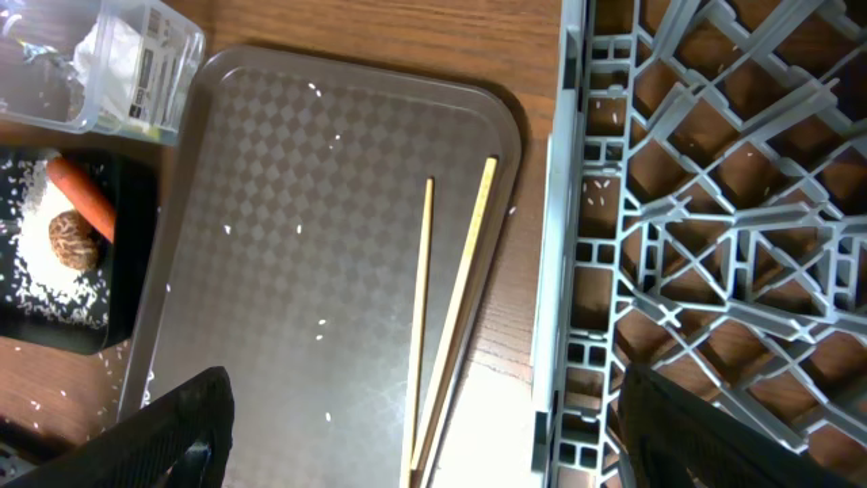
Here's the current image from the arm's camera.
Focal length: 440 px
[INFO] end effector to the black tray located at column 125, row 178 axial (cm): 30.9
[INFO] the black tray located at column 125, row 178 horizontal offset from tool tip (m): left: 0.278
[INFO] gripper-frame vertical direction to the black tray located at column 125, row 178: down
